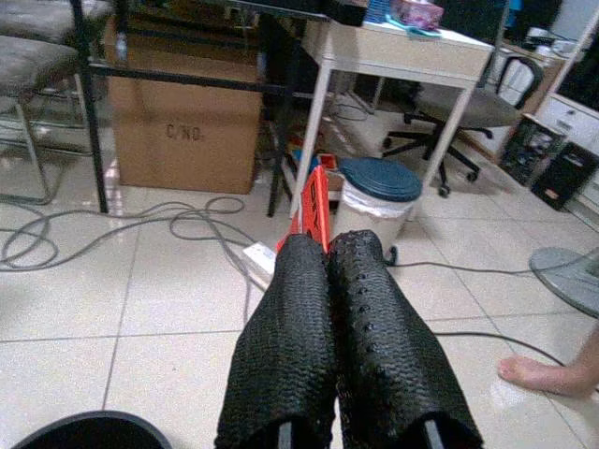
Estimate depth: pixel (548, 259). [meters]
approx. 1.462 m

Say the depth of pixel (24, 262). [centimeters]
approx. 106.0 cm

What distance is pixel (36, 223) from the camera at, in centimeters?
approx. 118.5 cm

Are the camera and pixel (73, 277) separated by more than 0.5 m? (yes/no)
yes

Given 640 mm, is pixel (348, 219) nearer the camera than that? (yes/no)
no

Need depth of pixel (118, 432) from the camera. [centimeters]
approx. 57.1 cm

